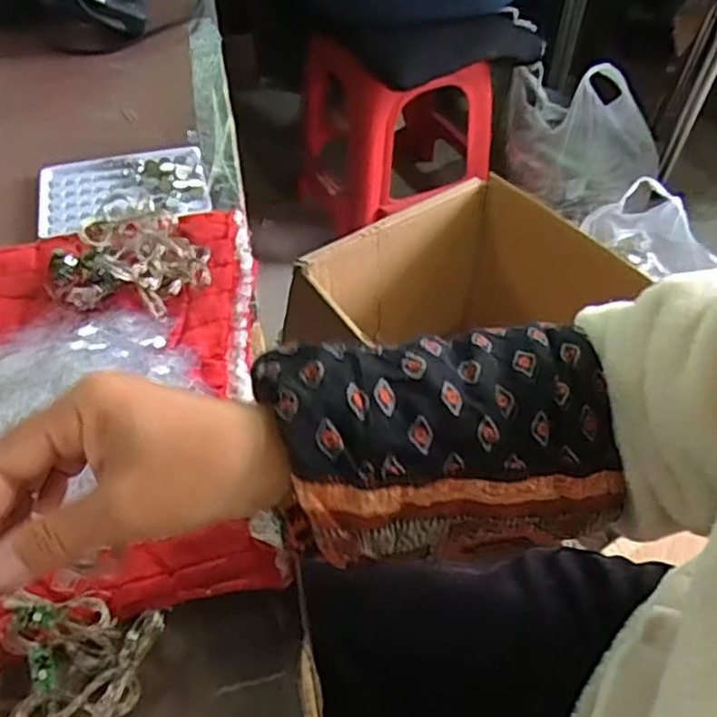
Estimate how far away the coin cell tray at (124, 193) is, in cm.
56.5
